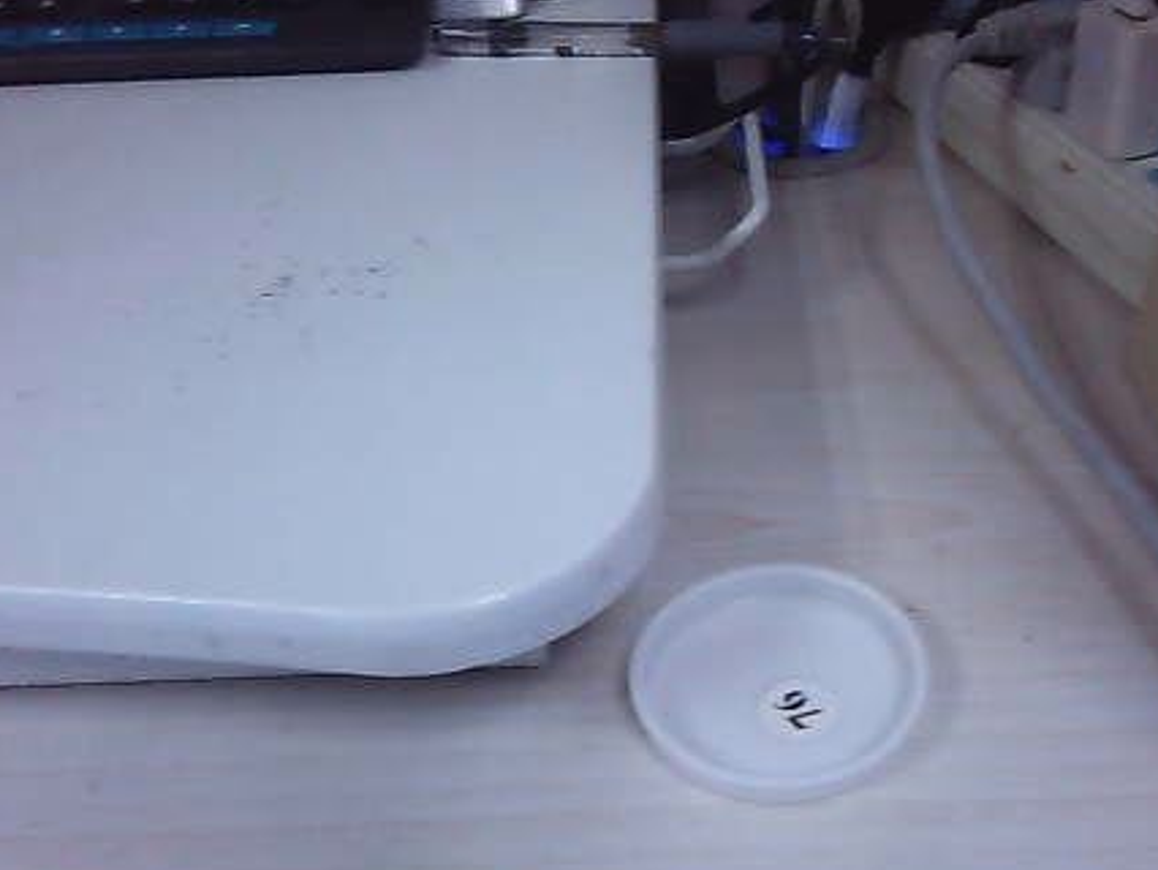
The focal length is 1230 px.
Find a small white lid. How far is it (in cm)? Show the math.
Pixel: (778, 675)
Opposite edges: (652, 618), (900, 742)
Span in pixels = sqrt((900 - 652)**2 + (742 - 618)**2) = 277 px
True span ~ 6.7 cm
Depth = focal length * true span / span in pixels = 1230 * 6.7 / 277 = 29.8 cm
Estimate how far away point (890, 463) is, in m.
0.350
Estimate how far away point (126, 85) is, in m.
0.412
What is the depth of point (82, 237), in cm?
33.5
